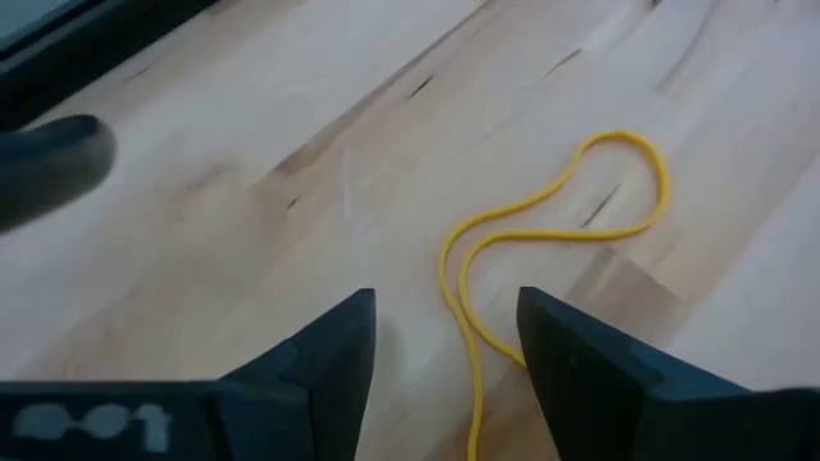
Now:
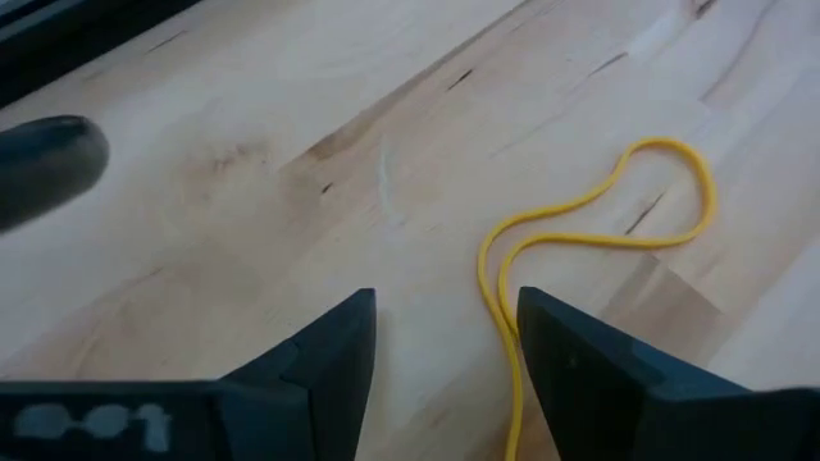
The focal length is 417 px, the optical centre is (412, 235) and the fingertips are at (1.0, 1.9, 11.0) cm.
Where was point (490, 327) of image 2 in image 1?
[452, 325]
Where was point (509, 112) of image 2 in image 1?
[466, 116]
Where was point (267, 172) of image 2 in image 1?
[238, 190]
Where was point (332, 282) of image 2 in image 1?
[305, 289]
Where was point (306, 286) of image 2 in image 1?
[280, 294]
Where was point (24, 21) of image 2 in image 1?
[21, 54]
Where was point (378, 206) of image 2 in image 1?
[342, 216]
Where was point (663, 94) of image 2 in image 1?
[617, 87]
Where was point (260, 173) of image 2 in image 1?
[232, 192]
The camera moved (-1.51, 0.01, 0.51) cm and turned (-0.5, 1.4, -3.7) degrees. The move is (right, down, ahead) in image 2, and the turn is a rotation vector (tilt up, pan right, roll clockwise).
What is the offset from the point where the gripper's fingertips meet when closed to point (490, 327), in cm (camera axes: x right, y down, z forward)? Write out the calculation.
Match in image 1: (452, 325)
Lens distortion: small
With the camera's turn undone = (452, 325) rotated by (0.5, -1.4, 3.7) degrees = (436, 323)
Shift in x = 436 - 490 = -54 px
Pixels from centre = 436 - 412 = 24 px
Depth = (focal length * move right - pixels from centre * move ahead) / shift = (417 * (-1.51) - 24 * 0.51) / (-54) = (-629.67 - 12.24) / (-54) = -641.91 / (-54) = 11.9 cm
Right of the camera = (x - centre x) * depth / focal length = (490 - 412) * 11.9 / 417 = 2.2 cm
Down from the camera = (y - centre y) * depth / focal length = (327 - 235) * 11.9 / 417 = 2.6 cm
Offset = (right, down, depth) - fingertips = (2.2, 2.6, 11.9) - (1.0, 1.9, 11.0) = (1.2, 0.7, 0.9) cm
Would closing now pinch that exact spot? maybe
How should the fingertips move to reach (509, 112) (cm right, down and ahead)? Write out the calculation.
Match in image 1: (466, 116)
Lens distortion: small
With the camera's turn undone = (466, 116) rotated by (0.5, -1.4, 3.7) degrees = (463, 116)
Shift in x = 463 - 509 = -46 px
Pixels from centre = 463 - 412 = 51 px
Depth = (focal length * move right - pixels from centre * move ahead) / shift = (417 * (-1.51) - 51 * 0.51) / (-46) = (-629.67 - 26.01) / (-46) = -655.68 / (-46) = 14.3 cm
Right of the camera = (x - centre x) * depth / focal length = (509 - 412) * 14.3 / 417 = 3.3 cm
Down from the camera = (y - centre y) * depth / focal length = (112 - 235) * 14.3 / 417 = -4.2 cm
Offset = (right, down, depth) - fingertips = (3.3, -4.2, 14.3) - (1.0, 1.9, 11.0) = (2.3, -6.1, 3.3) cm
Would closing now pinch that exact spot? no
